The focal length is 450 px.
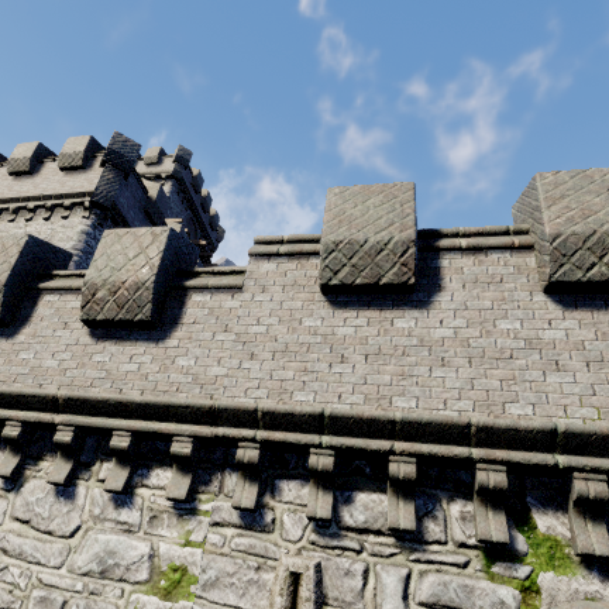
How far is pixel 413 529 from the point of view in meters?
5.35

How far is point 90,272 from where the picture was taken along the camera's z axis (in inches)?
292

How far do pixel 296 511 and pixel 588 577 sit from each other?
3.28 m

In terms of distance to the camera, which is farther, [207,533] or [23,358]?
[23,358]

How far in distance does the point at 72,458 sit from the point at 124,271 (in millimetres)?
3117

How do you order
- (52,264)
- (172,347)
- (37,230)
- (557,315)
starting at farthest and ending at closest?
(37,230) → (52,264) → (172,347) → (557,315)

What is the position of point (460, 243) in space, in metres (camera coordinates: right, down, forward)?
(2.28, -0.88, 7.15)

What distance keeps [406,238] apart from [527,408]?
8.99 feet

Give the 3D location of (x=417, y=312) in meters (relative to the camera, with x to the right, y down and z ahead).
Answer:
(1.58, 0.14, 6.68)

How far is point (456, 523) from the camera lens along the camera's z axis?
5518 mm

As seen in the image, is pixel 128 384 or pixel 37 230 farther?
pixel 37 230

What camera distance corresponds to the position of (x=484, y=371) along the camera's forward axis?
6054mm

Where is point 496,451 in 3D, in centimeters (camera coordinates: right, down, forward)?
(226, 178, 555)

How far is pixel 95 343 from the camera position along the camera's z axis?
7221mm

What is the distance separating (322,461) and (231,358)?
79.0 inches

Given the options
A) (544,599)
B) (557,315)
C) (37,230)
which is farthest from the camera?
(37,230)

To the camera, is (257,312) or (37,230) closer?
(257,312)

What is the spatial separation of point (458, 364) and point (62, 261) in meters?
7.93

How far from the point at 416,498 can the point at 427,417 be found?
1.04m

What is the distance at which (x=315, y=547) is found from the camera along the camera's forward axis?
5523 mm

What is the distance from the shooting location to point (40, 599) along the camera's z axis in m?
5.52

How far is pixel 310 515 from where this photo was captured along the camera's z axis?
5558 millimetres

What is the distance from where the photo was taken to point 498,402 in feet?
19.0
